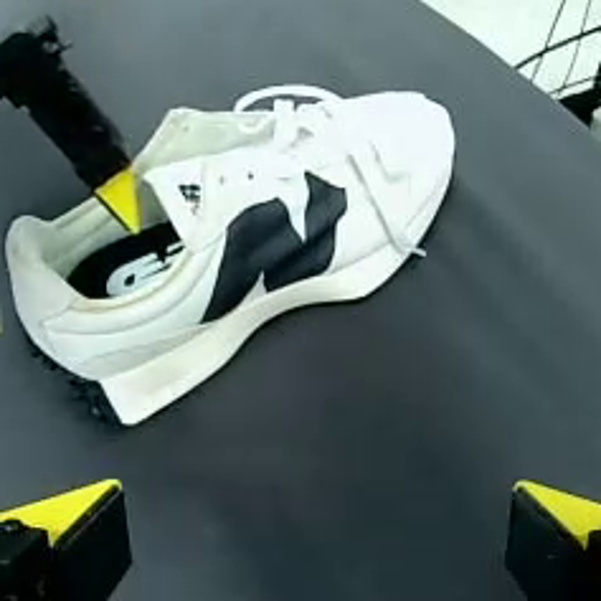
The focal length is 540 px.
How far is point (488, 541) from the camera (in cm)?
23.6
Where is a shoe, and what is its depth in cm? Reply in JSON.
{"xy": [292, 206], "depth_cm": 26.6}
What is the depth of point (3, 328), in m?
0.33
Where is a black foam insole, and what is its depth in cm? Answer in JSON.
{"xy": [90, 277], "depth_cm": 26.6}
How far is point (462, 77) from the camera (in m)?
0.44
